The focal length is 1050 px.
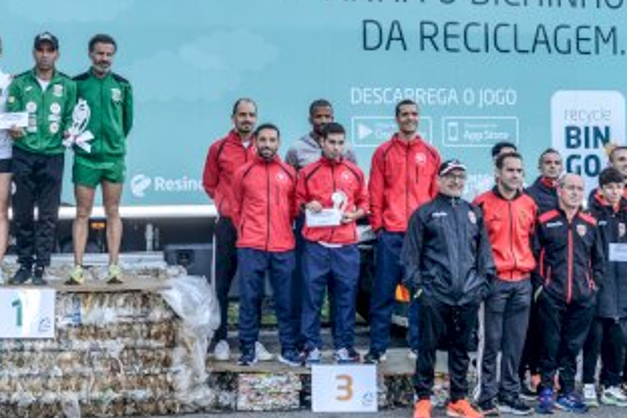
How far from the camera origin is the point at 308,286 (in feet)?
23.7

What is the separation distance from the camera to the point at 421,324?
6.86m

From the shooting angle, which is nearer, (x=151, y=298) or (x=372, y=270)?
(x=151, y=298)

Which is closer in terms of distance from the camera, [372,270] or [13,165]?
[13,165]

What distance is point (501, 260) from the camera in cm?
706

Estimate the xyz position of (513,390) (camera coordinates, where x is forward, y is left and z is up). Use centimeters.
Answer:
(726, -136, -124)

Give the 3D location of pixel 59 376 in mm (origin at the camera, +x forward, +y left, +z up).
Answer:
(6818, 1651, -1088)

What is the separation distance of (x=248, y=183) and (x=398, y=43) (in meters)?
2.44

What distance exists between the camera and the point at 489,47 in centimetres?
909

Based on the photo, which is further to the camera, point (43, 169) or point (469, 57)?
point (469, 57)

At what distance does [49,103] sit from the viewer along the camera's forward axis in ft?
23.1

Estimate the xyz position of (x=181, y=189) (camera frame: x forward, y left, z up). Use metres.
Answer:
(8.42, 1.06, 0.15)

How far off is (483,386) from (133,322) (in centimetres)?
235

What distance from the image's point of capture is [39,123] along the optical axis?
7.01 m

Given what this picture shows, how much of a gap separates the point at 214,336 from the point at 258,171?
1432 millimetres

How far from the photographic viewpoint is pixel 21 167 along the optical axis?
7083 millimetres

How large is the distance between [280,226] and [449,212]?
114 centimetres

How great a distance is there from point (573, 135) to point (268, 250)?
3.45 metres

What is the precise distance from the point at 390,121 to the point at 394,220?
1571 millimetres

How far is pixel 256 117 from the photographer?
25.9ft

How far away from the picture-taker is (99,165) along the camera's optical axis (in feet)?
23.4
